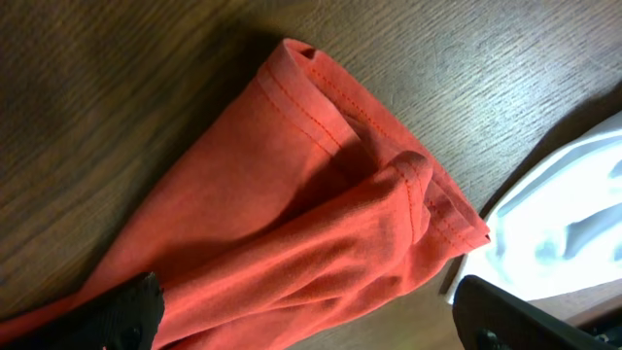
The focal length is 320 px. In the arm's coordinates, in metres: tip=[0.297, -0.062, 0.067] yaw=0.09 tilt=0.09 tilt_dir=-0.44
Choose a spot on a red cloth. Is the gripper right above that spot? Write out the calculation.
Red cloth: at (307, 215)
Spot straight below the gripper: (298, 192)
Error right in the picture ≈ 0.004 m
Error up in the picture ≈ -0.009 m
Picture right, in the arm's axes = (cos(yaw), sin(yaw)) = (cos(0.09), sin(0.09)) = (0.996, 0.090)
Picture up, in the arm's axes = (-sin(yaw), cos(yaw)) = (-0.090, 0.996)
Move = error right × picture right + error up × picture up = 0.004 × (0.996, 0.090) + (-0.009) × (-0.090, 0.996) = (0.005, -0.009) m
Goal = tip + move = (0.297, -0.062) + (0.005, -0.009) = (0.302, -0.071) m
Distance to move = √(0.005² + (-0.009)²) = 0.010 m
Lined up (within 0.02 m)? 0.010 < 0.02, so yes
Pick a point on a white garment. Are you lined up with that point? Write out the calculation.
White garment: at (551, 256)
Spot straight below the gripper: (298, 192)
Error right in the picture ≈ 0.156 m
Error up in the picture ≈ -0.059 m
Picture right, in the arm's axes = (cos(yaw), sin(yaw)) = (cos(0.09), sin(0.09)) = (0.996, 0.090)
Picture up, in the arm's axes = (-sin(yaw), cos(yaw)) = (-0.090, 0.996)
Move = error right × picture right + error up × picture up = 0.156 × (0.996, 0.090) + (-0.059) × (-0.090, 0.996) = (0.161, -0.045) m
Goal = tip + move = (0.297, -0.062) + (0.161, -0.045) = (0.458, -0.107) m
Distance to move = √(0.161² + (-0.045)²) = 0.167 m
Lined up (within 0.02 m)? 0.167 ≥ 0.02, so no
